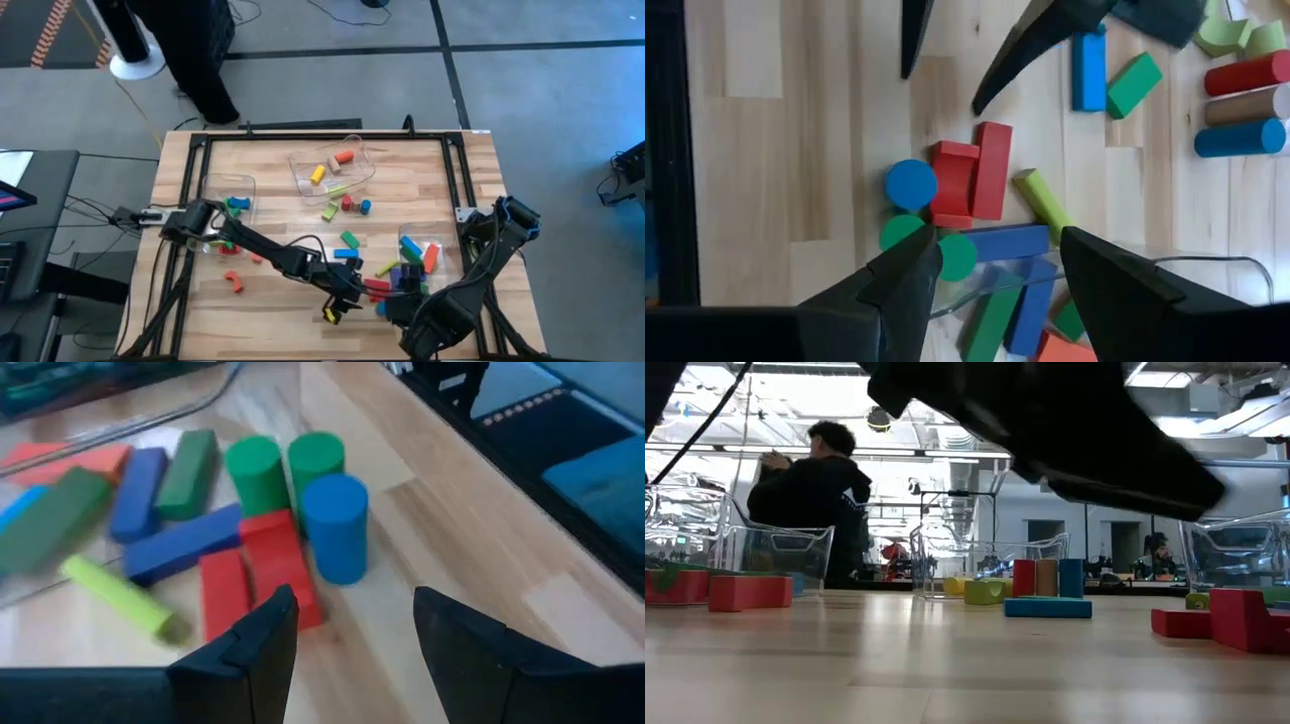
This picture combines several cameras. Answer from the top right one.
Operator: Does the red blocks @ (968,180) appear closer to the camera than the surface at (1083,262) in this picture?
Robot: No.
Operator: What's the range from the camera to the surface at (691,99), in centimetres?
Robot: Its depth is about 20.6 cm.
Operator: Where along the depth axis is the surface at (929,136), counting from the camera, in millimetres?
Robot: I'd estimate 252 mm.
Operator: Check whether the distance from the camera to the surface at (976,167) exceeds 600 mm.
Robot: No.
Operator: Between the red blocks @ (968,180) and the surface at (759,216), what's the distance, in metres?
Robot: Straight line: 0.146 m.
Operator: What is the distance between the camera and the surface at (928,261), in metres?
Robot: I'd say 0.089 m.
